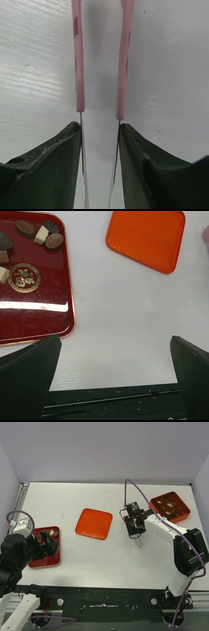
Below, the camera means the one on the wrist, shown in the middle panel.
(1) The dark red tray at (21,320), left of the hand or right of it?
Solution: left
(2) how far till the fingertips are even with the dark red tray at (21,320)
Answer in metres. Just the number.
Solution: 0.128
